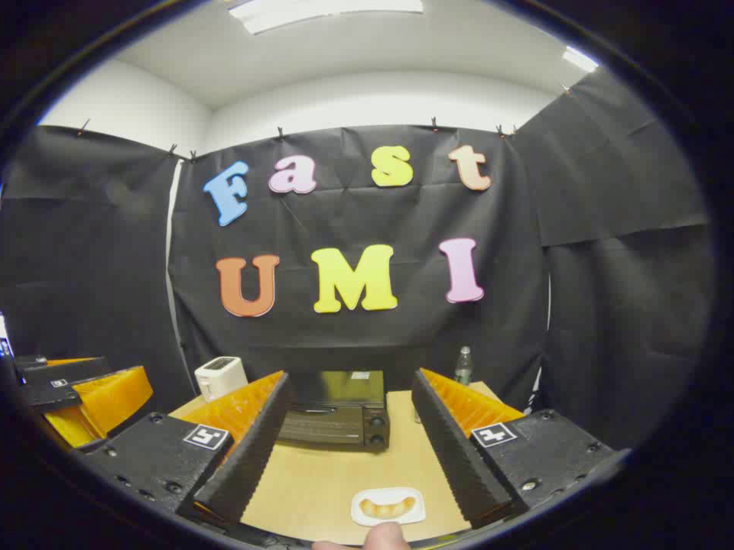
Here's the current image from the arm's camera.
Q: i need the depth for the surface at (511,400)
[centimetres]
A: 95.6 cm
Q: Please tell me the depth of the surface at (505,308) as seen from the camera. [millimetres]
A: 975 mm
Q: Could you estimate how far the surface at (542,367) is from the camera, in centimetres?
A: 90.9 cm
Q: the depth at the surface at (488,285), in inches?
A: 39.1 in
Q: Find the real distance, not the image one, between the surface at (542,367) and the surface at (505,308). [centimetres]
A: 45.3 cm
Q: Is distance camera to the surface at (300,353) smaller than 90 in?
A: Yes
